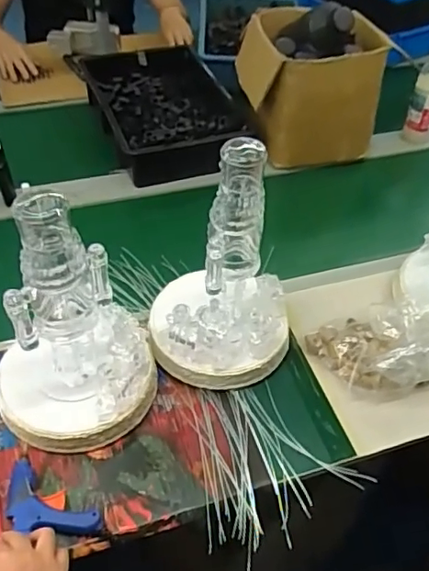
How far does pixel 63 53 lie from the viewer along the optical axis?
1.468m

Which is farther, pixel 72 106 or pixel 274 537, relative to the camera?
pixel 72 106

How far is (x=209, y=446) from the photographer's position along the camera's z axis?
75.4cm

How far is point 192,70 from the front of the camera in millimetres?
1350

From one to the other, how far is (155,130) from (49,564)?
0.827 m

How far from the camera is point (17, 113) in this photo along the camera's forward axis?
1.350m

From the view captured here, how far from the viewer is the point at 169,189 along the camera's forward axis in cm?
116.2

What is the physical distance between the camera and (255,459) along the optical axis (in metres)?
0.744

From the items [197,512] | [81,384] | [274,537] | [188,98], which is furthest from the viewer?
[188,98]

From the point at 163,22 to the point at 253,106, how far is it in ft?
2.109

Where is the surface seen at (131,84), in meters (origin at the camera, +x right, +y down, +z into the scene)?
(-0.191, -0.467, 1.359)

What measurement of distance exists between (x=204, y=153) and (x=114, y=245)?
0.264 meters

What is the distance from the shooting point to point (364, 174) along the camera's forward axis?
1286 millimetres

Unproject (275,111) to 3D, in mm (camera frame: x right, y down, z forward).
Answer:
(120, -339, 1118)

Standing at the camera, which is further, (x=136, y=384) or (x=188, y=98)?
(x=188, y=98)

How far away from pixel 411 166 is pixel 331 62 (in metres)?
0.403

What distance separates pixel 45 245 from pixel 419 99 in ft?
3.128

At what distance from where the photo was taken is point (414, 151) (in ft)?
4.299

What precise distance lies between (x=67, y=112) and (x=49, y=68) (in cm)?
19.3

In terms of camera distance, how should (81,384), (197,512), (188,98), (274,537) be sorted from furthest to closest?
(188,98)
(274,537)
(81,384)
(197,512)

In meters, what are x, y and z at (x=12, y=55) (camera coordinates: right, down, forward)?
(-0.493, -0.562, 1.445)

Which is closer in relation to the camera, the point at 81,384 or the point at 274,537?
the point at 81,384

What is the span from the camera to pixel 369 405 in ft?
2.664
